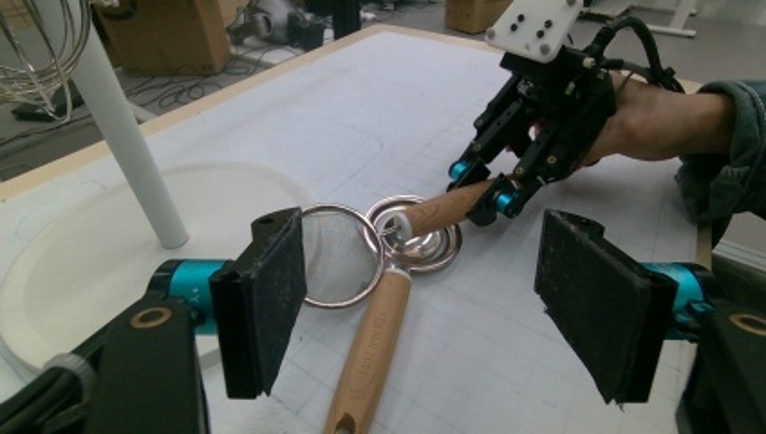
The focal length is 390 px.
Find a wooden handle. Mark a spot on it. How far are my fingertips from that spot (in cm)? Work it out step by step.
Where the fingertips would meet: pixel (419, 238), depth: about 11.2 cm
Wooden handle: pixel (371, 355), depth: about 20.7 cm
Ahead = object depth - fingertip depth = 20.7 - 11.2 = 9.5 cm
Right of the fingertips: about -1.6 cm
Down from the fingertips: about 6.7 cm
Distance = sqrt(ahead^2 + right^2 + down^2) = sqrt(9.5^2 + (-1.6)^2 + 6.7^2) = 11.7 cm
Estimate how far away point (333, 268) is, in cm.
27.8
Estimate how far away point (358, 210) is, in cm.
32.6
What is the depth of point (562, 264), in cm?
9.1
